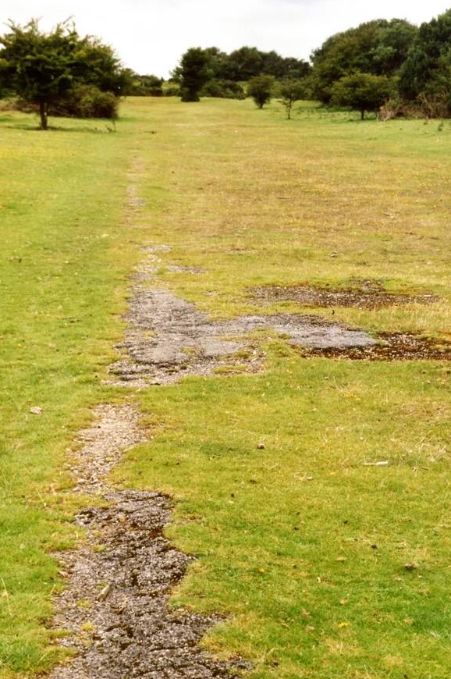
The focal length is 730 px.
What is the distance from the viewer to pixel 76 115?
6561 cm

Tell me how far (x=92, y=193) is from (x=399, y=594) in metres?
27.3

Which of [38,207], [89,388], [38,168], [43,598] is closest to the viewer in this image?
[43,598]

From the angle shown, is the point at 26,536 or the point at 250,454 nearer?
the point at 26,536

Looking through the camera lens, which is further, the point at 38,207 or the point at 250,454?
the point at 38,207

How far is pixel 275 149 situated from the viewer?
49024 millimetres

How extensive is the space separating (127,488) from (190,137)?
5026 centimetres

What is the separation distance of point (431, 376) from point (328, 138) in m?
45.7

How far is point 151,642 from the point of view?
588 centimetres

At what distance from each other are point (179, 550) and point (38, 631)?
1.63 m

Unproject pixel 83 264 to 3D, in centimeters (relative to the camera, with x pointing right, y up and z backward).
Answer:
(-387, 204, -1989)

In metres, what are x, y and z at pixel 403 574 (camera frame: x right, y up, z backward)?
(1.65, -2.18, -6.72)

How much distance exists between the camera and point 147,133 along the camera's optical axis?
57.6 meters

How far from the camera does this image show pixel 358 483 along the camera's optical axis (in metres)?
8.37

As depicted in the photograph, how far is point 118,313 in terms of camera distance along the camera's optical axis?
15623mm

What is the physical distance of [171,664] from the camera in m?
5.63

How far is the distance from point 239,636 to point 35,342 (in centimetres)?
870

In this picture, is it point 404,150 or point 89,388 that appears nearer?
point 89,388

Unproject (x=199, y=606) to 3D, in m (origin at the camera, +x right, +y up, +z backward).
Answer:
(-0.23, -2.30, -6.26)

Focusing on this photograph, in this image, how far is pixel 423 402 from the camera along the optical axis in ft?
35.5

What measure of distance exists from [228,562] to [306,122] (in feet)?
212

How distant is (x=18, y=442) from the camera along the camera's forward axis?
9.35 metres

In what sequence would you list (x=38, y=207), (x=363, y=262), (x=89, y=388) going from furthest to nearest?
(x=38, y=207), (x=363, y=262), (x=89, y=388)
